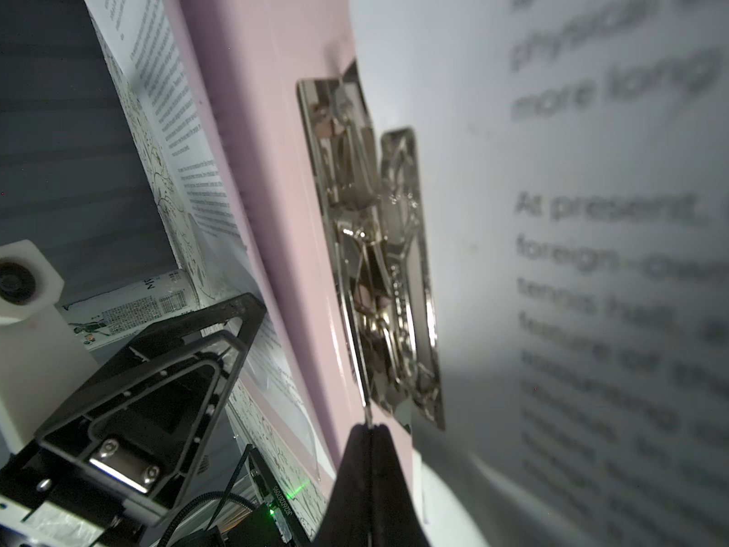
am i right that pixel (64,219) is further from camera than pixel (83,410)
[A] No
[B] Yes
[B] Yes
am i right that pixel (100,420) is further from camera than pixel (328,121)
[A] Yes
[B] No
[A] Yes
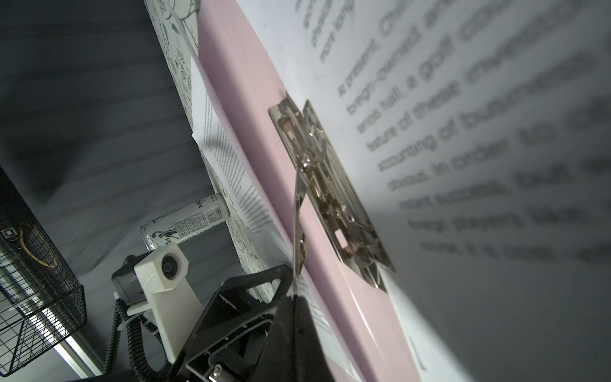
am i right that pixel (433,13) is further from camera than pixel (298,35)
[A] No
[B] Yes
[A] No
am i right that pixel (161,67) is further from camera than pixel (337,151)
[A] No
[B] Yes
[B] Yes
